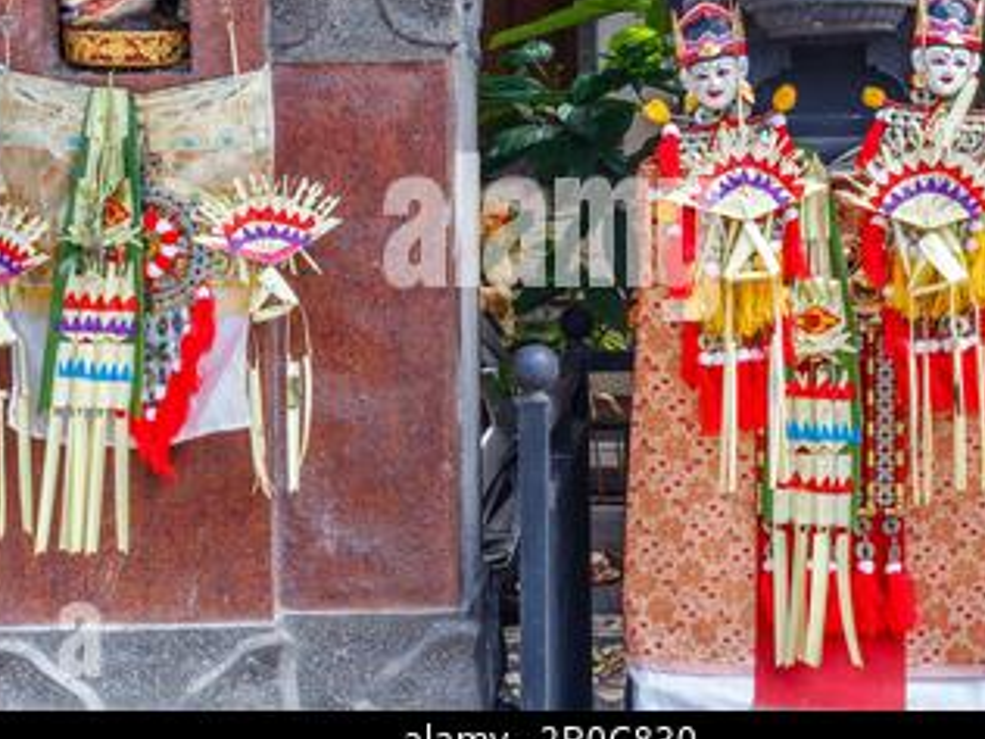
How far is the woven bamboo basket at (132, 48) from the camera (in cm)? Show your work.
Opposite edges: (61, 48), (187, 48)
Real span ≈ 24.6 cm
Span in pixels = 187 − 61 = 126 px
Focal length ≈ 1570 px
Distance from the camera = focal length × real span ÷ span in pixels = 1570 × 24.6 ÷ 126 = 306.5 cm
